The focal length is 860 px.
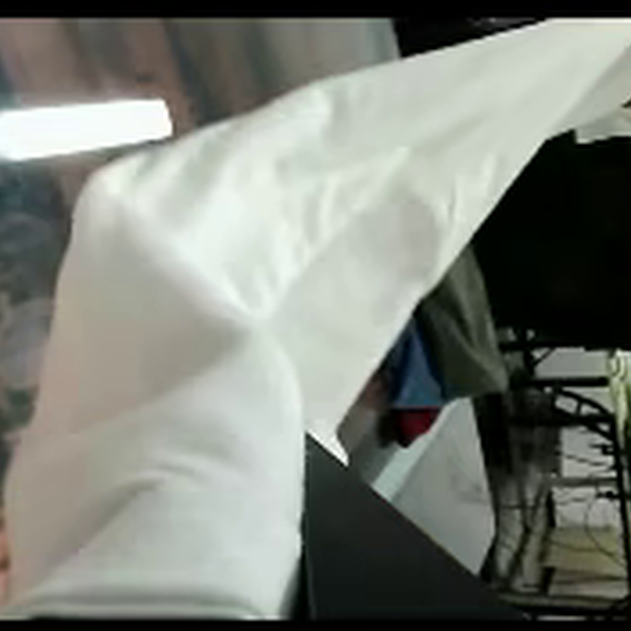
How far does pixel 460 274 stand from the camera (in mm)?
939

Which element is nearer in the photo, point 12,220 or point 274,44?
point 12,220

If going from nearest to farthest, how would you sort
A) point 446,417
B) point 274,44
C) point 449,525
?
point 449,525 < point 274,44 < point 446,417

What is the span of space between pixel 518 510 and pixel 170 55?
3.336 metres

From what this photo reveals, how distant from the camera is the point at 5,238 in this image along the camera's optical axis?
48.4 cm

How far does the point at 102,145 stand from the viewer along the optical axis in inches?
22.59

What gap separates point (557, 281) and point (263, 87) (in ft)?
3.625

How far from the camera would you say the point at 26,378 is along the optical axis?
48.1 centimetres

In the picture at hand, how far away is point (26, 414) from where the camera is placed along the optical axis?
1.567 ft

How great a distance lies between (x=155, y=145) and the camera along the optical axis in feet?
2.043

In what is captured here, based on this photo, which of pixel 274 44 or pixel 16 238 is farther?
pixel 274 44

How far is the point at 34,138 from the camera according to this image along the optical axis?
1.696 ft

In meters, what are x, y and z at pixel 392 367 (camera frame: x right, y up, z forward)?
(0.082, -0.056, 0.924)

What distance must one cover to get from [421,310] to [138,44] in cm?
42.3

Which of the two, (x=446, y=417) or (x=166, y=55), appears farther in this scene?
(x=446, y=417)

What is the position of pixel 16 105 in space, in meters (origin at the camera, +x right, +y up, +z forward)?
(-0.179, 0.126, 0.511)

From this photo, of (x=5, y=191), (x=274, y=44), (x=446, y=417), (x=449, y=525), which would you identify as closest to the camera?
(x=449, y=525)

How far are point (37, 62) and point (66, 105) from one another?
0.032 meters

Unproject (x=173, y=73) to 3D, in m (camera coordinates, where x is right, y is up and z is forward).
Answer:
(-0.109, 0.186, 0.661)

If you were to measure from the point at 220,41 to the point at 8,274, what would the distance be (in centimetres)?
33.8

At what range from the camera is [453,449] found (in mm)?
1140

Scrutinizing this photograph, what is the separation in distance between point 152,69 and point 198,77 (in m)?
0.065

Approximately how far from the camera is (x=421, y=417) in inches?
37.42
